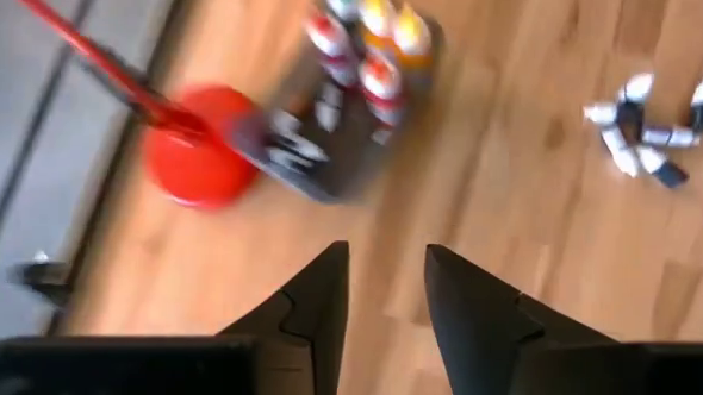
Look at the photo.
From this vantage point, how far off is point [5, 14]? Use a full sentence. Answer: In this image, the depth of point [5, 14] is roughly 178.9 centimeters.
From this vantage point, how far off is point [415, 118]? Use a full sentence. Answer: In this image, the depth of point [415, 118] is roughly 41.9 centimeters.
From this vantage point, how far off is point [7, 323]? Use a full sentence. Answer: In this image, the depth of point [7, 323] is roughly 152.2 centimeters.
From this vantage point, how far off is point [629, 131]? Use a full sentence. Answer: In this image, the depth of point [629, 131] is roughly 36.1 centimeters.
